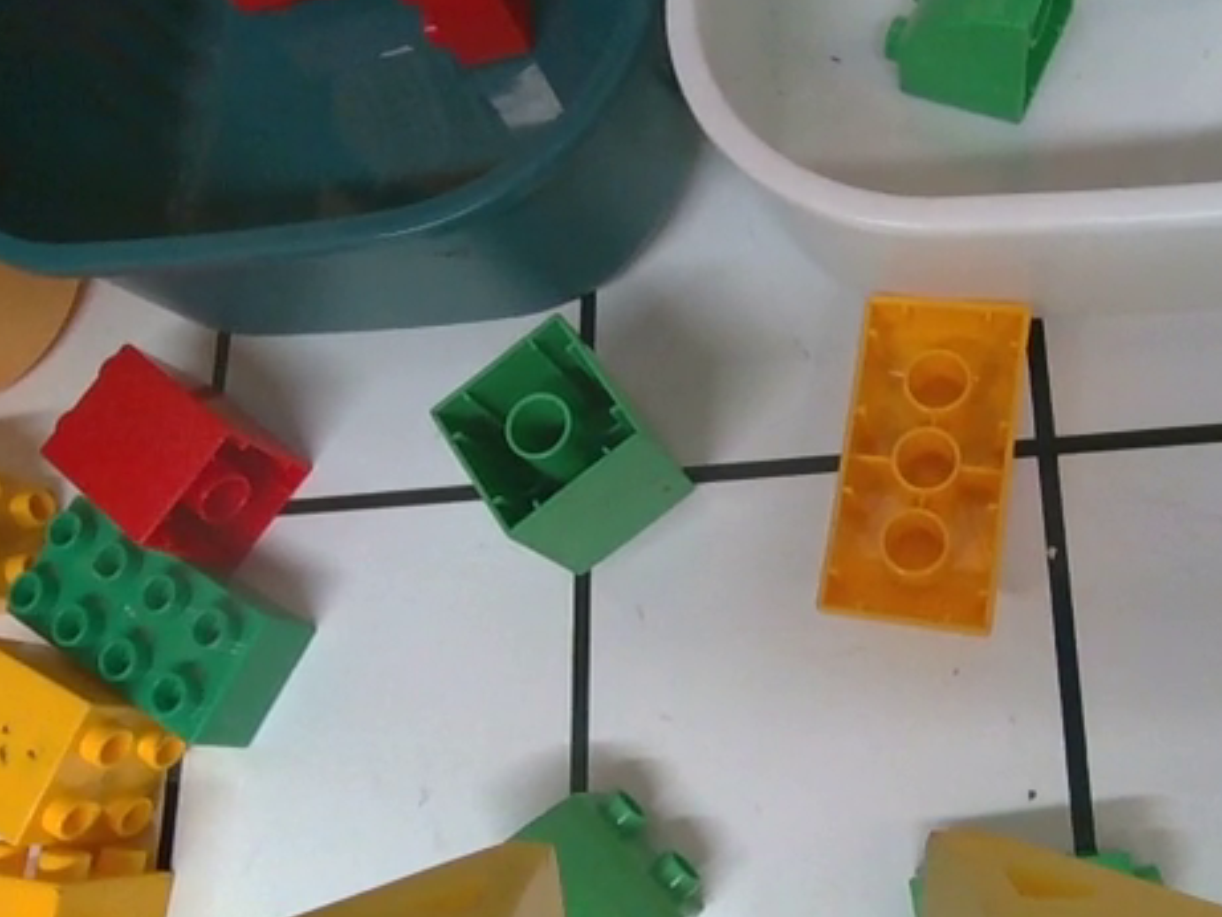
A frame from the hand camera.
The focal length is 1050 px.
> how far away is the green brick at column 547, row 438 from the camera in this shot
Use mm. No need to be exact.
204 mm
> What would the green brick at column 547, row 438 measure tip to tip in mm? No need to be exact.
45 mm
> How far into the scene is the green cube at column 629, row 897, counting from the camera in mm? No need to be exact.
192 mm
> How broad is the green brick at column 547, row 438 in mm? No need to be exact.
32 mm
